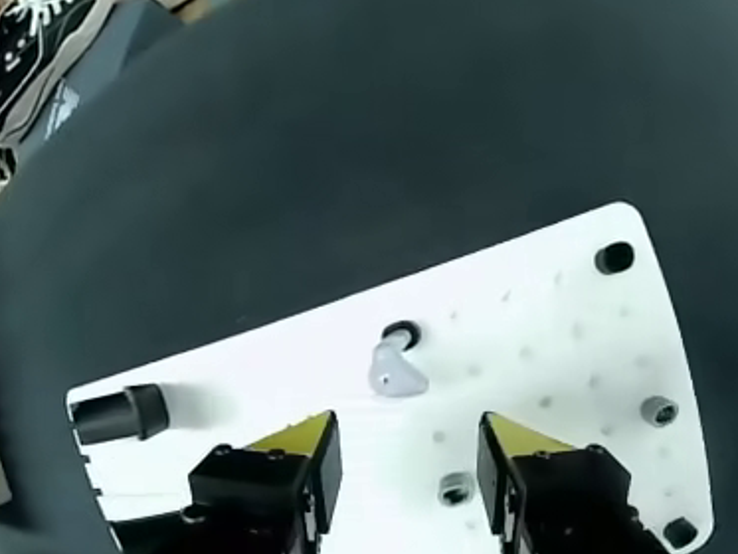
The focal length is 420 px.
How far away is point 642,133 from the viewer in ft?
0.462

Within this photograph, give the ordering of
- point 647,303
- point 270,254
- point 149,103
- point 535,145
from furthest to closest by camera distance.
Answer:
point 149,103 → point 270,254 → point 535,145 → point 647,303

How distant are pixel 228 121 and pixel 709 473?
0.276m

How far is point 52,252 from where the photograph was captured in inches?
8.39

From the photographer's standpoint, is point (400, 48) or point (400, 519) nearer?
point (400, 519)

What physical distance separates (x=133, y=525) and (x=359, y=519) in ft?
0.352

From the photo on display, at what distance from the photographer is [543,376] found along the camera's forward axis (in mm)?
136

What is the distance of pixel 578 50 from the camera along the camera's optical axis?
15.0cm

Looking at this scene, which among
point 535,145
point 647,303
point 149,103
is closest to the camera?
point 647,303

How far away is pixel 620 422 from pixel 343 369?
4.20 inches

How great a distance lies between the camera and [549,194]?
0.488ft

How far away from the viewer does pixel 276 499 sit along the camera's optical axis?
82 millimetres

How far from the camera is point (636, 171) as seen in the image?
0.141 metres

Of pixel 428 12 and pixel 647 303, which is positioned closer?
pixel 647 303

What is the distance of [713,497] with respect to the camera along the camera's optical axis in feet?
0.385

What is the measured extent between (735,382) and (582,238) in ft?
0.321

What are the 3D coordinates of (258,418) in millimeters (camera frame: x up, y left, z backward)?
(-58, 46, -160)

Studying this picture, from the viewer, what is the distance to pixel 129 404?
151 mm

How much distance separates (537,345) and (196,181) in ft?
0.546

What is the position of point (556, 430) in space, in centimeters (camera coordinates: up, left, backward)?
(-5.7, -6.7, -13.3)

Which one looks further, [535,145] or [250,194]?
[250,194]

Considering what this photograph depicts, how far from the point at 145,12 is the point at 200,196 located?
0.425m

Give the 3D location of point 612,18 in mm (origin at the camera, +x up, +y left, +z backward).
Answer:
(125, -114, -147)
